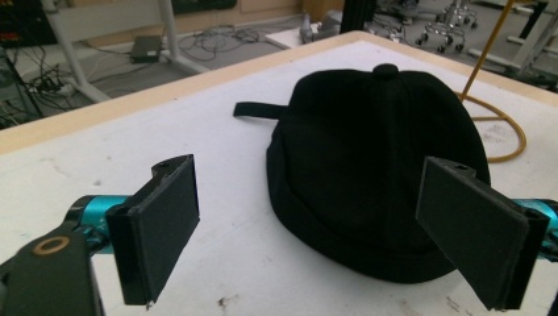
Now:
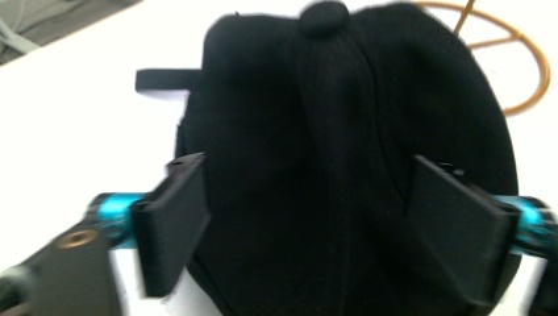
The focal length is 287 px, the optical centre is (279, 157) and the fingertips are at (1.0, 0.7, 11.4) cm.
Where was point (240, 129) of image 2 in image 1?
[320, 135]
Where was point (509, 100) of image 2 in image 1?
[495, 153]
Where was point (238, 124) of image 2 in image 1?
[319, 129]
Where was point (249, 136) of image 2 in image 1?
[326, 139]
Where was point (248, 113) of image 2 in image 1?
[326, 126]
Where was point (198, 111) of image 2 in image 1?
[290, 123]
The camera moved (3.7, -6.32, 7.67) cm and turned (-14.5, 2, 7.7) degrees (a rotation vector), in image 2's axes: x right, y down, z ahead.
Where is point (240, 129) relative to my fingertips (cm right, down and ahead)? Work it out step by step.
Match in image 1: (320, 135)
Lens distortion: small
Without the rotation = (320, 135) rotated by (14.5, -2, -7.7) degrees = (303, 54)
Shift in y = 54 − 129 = -75 px
Pixels from centre = 54 − 157 = -103 px
Depth = (focal length × move down − pixels from centre × move ahead) / shift = (287 × (-6.32) − (-103) × 7.67) / (-75) = (-1813.84 − (-790.01)) / (-75) = -1023.83 / (-75) = 13.7 cm
Right of the camera = (x − centre x) × depth / focal length = (240 − 279) × 13.7 / 287 = -1.9 cm
Down from the camera = (y − centre y) × depth / focal length = (129 − 157) × 13.7 / 287 = -1.3 cm
Offset = (right, down, depth) − fingertips = (-1.9, -1.3, 13.7) − (1.0, 0.7, 11.4) = (-2.9, -2.0, 2.3) cm
Between the fingers? no
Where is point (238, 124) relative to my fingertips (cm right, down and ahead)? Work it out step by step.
Match in image 1: (319, 129)
Lens distortion: small
Without the rotation = (319, 129) rotated by (14.5, -2, -7.7) degrees = (302, 48)
Shift in y = 48 − 124 = -76 px
Pixels from centre = 48 − 157 = -109 px
Depth = (focal length × move down − pixels from centre × move ahead) / shift = (287 × (-6.32) − (-109) × 7.67) / (-76) = (-1813.84 − (-836.03)) / (-76) = -977.81 / (-76) = 12.9 cm
Right of the camera = (x − centre x) × depth / focal length = (238 − 279) × 12.9 / 287 = -1.8 cm
Down from the camera = (y − centre y) × depth / focal length = (124 − 157) × 12.9 / 287 = -1.5 cm
Offset = (right, down, depth) − fingertips = (-1.8, -1.5, 12.9) − (1.0, 0.7, 11.4) = (-2.8, -2.2, 1.5) cm
Between the fingers? no
